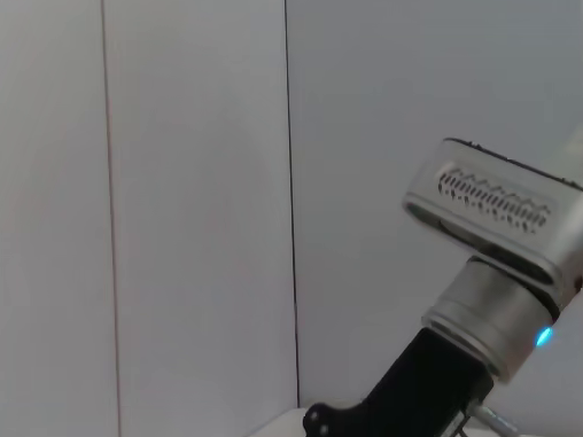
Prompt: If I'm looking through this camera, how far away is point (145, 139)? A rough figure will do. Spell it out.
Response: seventy-two centimetres

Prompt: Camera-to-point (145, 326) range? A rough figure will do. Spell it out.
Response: seventy-one centimetres

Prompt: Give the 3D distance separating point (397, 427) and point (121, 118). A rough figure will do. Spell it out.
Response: forty-one centimetres

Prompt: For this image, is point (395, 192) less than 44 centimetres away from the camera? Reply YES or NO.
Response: NO

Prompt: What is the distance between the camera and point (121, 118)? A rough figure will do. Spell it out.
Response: sixty-eight centimetres

